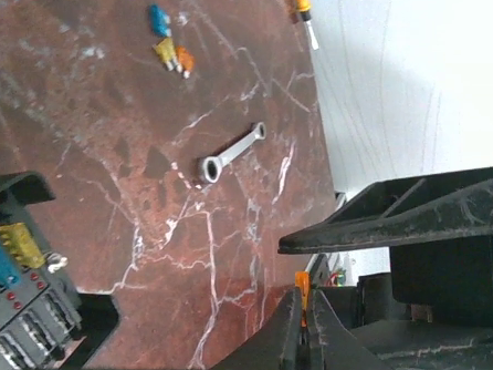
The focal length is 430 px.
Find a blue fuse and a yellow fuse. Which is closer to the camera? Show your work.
Blue fuse: at (160, 19), depth ~ 30.0 cm
Yellow fuse: at (14, 235), depth ~ 16.5 cm
Comparison: 16.5 < 30.0
Closer to the camera: yellow fuse
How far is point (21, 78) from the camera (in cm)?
20.4
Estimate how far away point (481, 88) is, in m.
0.684
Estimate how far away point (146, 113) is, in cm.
28.8
